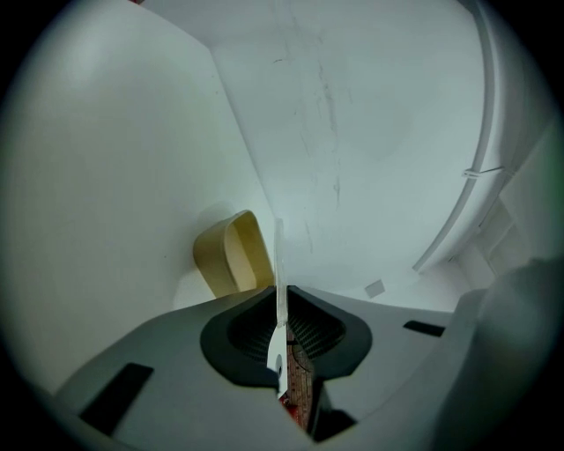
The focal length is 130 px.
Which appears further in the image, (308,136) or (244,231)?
(308,136)

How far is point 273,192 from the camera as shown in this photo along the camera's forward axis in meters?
0.46

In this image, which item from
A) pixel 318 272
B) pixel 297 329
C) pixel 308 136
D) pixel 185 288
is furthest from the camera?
pixel 318 272

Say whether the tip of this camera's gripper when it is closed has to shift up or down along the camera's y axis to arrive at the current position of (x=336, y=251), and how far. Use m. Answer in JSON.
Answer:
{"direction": "down", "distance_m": 0.110}

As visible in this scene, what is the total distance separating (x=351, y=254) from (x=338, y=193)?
48.9 cm

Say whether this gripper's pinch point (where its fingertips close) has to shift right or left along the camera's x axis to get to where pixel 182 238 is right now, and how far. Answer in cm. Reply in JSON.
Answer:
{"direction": "left", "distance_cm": 11.5}

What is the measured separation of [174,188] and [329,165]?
0.42 m

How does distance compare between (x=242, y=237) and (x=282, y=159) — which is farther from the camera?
(x=282, y=159)

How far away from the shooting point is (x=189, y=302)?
4.28 inches

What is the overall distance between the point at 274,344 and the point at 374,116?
0.72m

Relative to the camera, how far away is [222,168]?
0.727ft

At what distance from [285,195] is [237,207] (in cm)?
25.4

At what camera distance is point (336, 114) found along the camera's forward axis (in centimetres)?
29.8

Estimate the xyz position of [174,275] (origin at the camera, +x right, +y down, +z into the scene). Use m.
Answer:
(-0.104, 0.049, 0.103)

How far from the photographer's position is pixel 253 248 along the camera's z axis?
22.3 centimetres

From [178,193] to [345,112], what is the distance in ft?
1.45

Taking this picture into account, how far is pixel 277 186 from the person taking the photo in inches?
17.67

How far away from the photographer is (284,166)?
402 mm

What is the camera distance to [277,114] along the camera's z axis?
298mm

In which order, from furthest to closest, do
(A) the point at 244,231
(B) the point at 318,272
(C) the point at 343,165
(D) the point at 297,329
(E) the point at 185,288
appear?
(B) the point at 318,272 > (C) the point at 343,165 > (A) the point at 244,231 > (E) the point at 185,288 > (D) the point at 297,329

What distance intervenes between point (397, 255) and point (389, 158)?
91.0 centimetres

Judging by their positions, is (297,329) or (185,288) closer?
(297,329)

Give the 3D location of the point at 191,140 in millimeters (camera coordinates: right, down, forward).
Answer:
(-128, -117, 147)

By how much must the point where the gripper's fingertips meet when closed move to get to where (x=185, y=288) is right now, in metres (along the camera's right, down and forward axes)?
(-0.108, 0.013, 0.001)

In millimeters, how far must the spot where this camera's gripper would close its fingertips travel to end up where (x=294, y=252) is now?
624

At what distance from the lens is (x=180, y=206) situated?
12.5cm

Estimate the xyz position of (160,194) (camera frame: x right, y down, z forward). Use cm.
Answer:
(-11.9, -2.9, 10.1)
